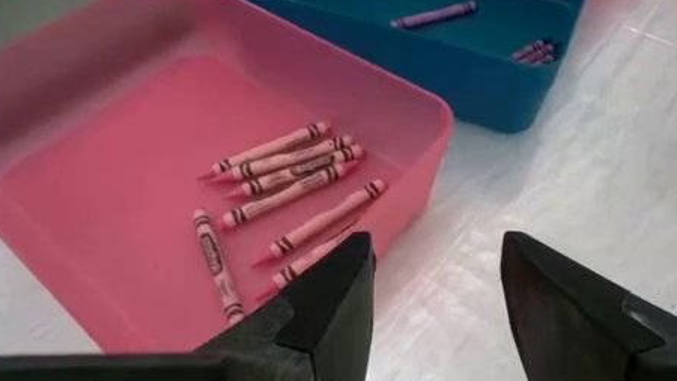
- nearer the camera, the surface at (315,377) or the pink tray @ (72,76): The surface at (315,377)
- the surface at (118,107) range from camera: 36.8 cm
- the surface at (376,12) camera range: 42.5 cm
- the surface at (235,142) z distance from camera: 33.9 cm
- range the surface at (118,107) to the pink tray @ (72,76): 3.4 cm
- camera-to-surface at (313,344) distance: 6.2 cm
